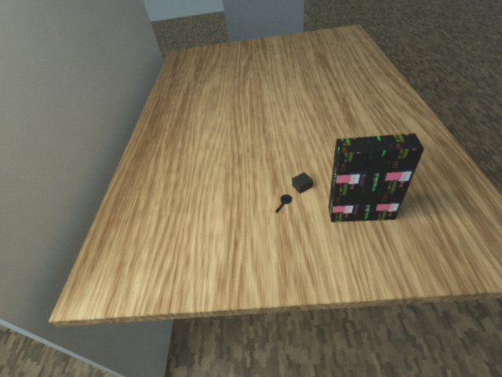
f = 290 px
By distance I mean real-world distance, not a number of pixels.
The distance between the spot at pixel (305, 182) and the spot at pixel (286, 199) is 6 cm.
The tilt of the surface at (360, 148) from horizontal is 1 deg.
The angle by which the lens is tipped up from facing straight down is 44 deg.
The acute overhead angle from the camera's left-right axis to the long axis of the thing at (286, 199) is 63 deg.
